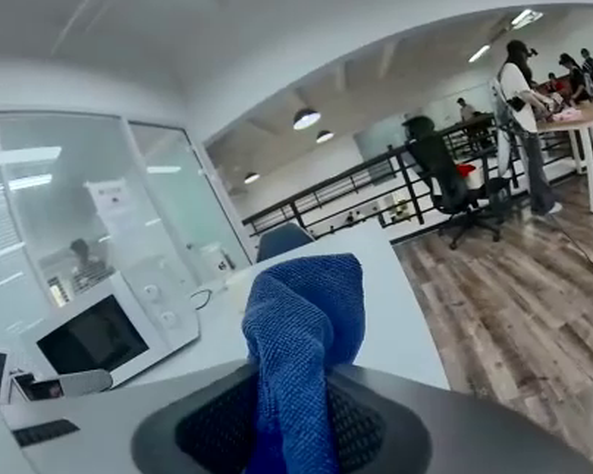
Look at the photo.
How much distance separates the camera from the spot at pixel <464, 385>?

0.70 metres

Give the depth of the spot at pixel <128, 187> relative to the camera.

1.43 metres

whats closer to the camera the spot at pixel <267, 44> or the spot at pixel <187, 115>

the spot at pixel <267, 44>

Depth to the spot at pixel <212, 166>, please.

2.47 metres

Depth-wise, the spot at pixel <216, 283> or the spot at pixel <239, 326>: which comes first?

the spot at pixel <239, 326>

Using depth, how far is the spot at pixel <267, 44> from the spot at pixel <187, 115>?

1.21 metres

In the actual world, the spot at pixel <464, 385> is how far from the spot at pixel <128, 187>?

2.35 metres

